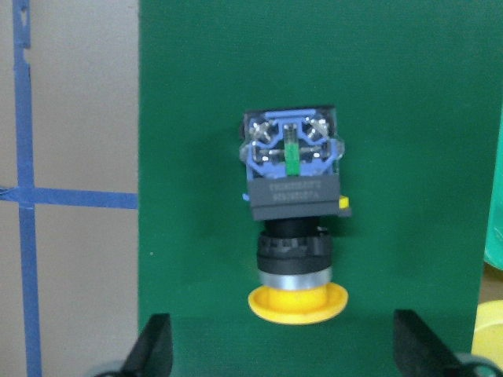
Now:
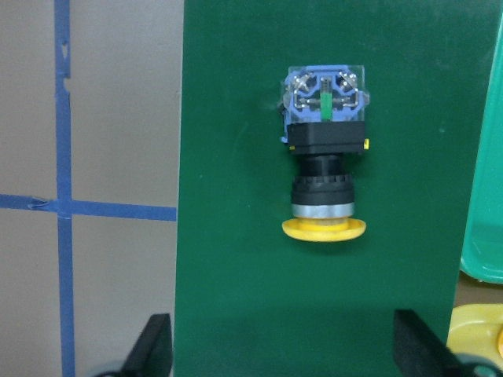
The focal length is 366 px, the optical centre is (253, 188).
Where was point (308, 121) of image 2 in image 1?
moved
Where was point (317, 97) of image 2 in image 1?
moved
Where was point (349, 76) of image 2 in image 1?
moved
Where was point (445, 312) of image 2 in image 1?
[469, 308]
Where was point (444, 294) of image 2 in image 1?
[468, 284]
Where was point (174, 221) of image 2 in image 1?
hidden
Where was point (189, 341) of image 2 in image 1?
hidden
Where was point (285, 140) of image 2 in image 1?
moved
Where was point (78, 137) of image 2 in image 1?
[40, 115]
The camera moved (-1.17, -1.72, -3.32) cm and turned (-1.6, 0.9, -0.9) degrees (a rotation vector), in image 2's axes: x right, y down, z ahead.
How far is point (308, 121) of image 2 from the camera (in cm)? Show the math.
Match in image 1: it moved, so can't triangulate
Estimated depth: about 15.9 cm
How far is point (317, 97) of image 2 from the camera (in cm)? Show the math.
Match in image 1: it moved, so can't triangulate
Estimated depth: about 15.8 cm
